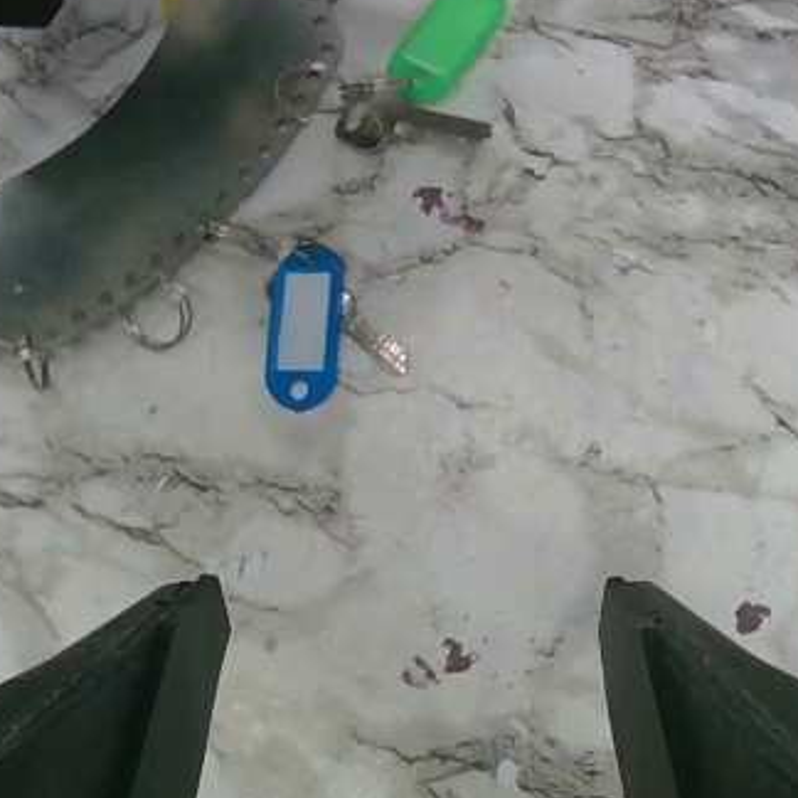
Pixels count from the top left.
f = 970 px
- From the camera, which is not to the right of the other, the blue key near x=306, y=282 or the green key near x=461, y=23?
- the blue key
- Pushing the blue key near x=306, y=282 in a straight line until it touches the green key near x=461, y=23: which way does the blue key near x=306, y=282 travel in the camera's view, right or left?
- right
